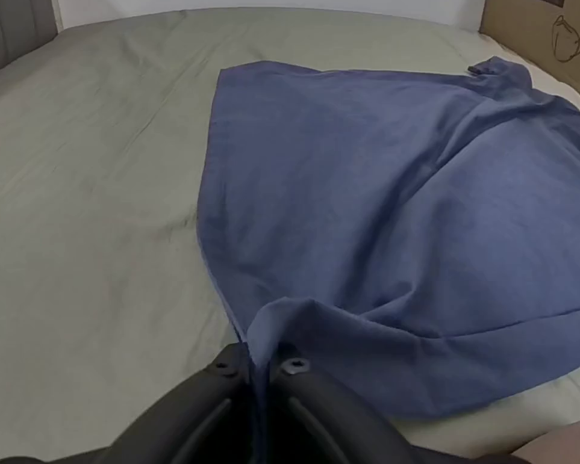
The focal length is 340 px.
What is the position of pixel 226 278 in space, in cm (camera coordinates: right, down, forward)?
(-3.7, 2.8, 20.0)

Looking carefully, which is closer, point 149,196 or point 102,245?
point 102,245

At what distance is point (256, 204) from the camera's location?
24.7 cm

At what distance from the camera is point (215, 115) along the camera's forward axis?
0.35m

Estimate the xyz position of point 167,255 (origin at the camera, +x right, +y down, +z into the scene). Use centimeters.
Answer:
(-7.9, 1.6, 21.2)

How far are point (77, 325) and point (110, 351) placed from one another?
28 millimetres

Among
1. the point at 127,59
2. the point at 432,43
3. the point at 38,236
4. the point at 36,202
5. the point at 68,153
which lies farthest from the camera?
the point at 432,43

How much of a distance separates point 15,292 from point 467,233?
311 mm

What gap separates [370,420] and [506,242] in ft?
0.69

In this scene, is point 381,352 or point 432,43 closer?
point 381,352

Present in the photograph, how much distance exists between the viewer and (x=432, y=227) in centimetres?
22.1

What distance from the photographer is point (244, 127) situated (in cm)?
32.8

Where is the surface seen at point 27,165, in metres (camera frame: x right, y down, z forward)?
(-0.266, -0.064, 0.275)

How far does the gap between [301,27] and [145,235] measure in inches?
26.79

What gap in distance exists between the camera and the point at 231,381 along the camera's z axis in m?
0.08

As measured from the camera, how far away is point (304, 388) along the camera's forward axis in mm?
79

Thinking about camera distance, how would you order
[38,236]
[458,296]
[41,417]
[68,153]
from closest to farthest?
[41,417] < [458,296] < [38,236] < [68,153]

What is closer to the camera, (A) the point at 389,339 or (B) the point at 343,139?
(A) the point at 389,339

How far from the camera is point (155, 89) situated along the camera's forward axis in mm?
401

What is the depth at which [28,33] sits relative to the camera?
66.0 centimetres

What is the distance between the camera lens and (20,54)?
0.65 metres

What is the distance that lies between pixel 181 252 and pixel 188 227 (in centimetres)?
2.3

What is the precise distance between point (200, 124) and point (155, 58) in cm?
28.6
